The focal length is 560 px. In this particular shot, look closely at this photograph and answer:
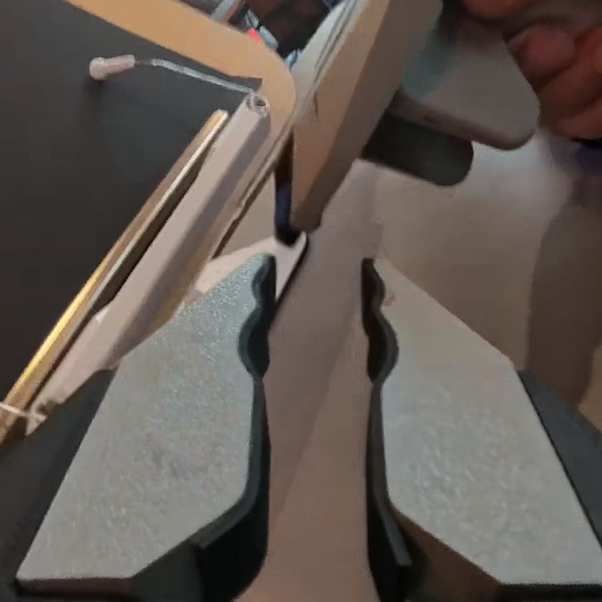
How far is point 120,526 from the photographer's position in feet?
0.229

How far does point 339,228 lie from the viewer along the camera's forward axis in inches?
14.24

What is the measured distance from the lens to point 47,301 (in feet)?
0.806

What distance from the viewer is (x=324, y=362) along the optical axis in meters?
0.277

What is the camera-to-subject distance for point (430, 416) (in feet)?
0.276

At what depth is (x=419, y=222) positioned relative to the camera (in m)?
0.296

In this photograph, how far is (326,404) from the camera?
0.840ft

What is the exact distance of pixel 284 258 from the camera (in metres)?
0.380

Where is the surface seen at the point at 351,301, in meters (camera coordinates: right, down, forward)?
(0.027, 0.001, 0.294)

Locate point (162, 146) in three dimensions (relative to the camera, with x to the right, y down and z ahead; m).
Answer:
(-0.072, -0.081, 0.301)

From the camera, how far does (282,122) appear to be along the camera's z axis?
13.16 inches
